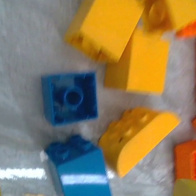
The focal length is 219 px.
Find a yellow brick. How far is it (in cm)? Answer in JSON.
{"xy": [138, 139], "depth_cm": 15.3}
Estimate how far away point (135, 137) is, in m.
0.152
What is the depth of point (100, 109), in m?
0.173
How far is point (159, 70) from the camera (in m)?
0.152
